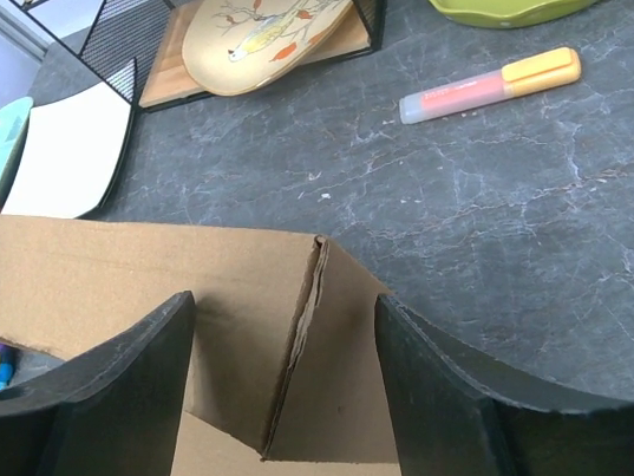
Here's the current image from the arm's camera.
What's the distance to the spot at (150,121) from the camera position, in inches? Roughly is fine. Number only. 21
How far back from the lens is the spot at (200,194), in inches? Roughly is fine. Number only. 17
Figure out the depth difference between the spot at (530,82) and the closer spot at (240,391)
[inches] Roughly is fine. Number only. 7
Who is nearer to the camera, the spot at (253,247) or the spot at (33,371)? spot at (253,247)
